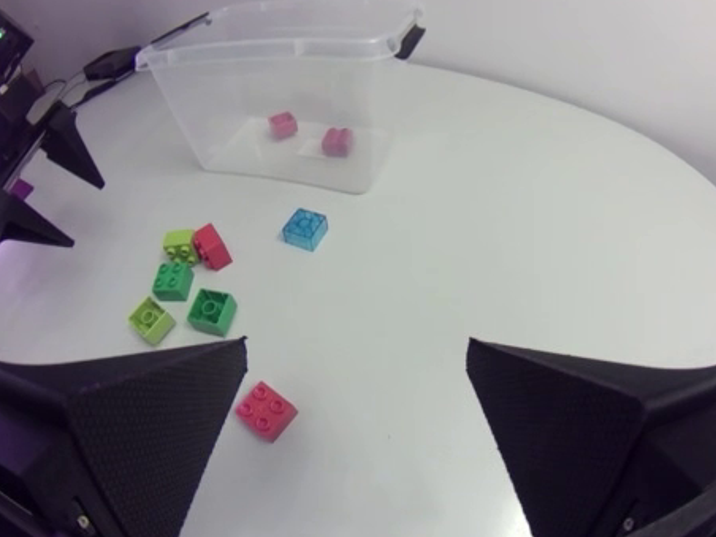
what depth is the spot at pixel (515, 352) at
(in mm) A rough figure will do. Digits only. 79
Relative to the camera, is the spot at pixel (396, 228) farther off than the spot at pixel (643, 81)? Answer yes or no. No.
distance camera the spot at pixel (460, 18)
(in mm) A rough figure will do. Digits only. 506
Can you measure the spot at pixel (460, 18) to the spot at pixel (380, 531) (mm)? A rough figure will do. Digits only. 711
